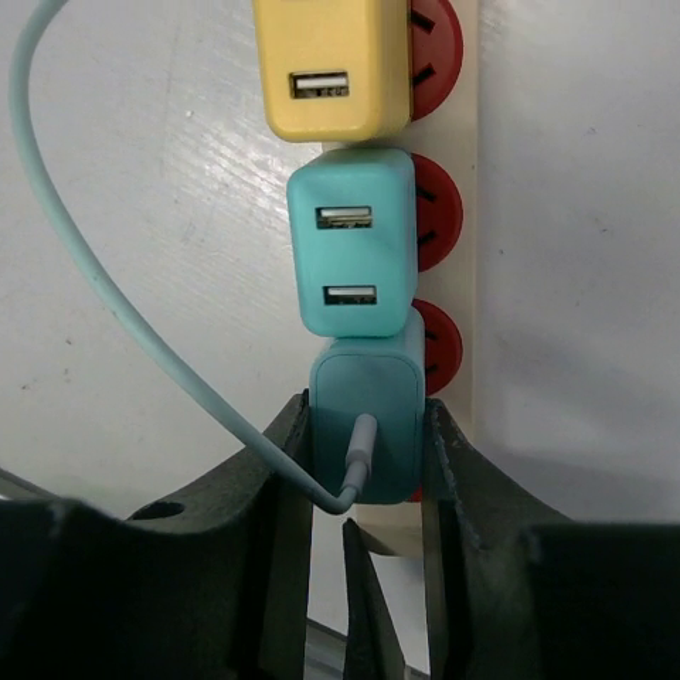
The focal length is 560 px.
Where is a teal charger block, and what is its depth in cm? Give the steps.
Pixel: (373, 376)
Edge pixels: (310, 405), (424, 405)
Size in the image = 424 − 310 = 114 px
Actual size ≈ 2.7 cm
Depth = focal length × actual size ÷ size in the image = 560 × 2.7 ÷ 114 = 13.3 cm
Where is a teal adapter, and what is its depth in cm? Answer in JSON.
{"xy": [350, 199], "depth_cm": 11.7}
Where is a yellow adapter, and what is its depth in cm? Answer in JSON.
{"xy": [332, 55], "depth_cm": 10.2}
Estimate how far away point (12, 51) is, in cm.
18.8
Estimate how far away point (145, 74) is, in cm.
18.5
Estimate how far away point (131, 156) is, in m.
0.197
